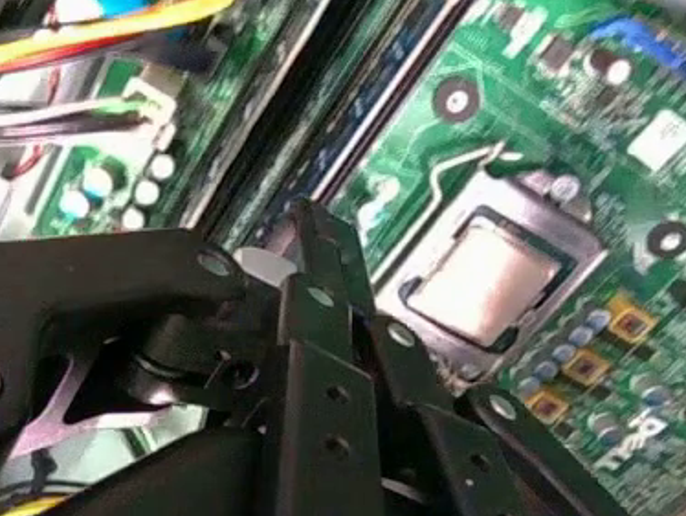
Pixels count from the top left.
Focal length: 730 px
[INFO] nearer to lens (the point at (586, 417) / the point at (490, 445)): The point at (490, 445).
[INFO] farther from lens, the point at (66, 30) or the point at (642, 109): The point at (642, 109).
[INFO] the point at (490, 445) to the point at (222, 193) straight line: 11.7 centimetres.
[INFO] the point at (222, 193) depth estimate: 19.8 centimetres.
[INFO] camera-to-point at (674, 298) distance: 22.3 centimetres.
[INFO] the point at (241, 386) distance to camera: 11.3 centimetres.
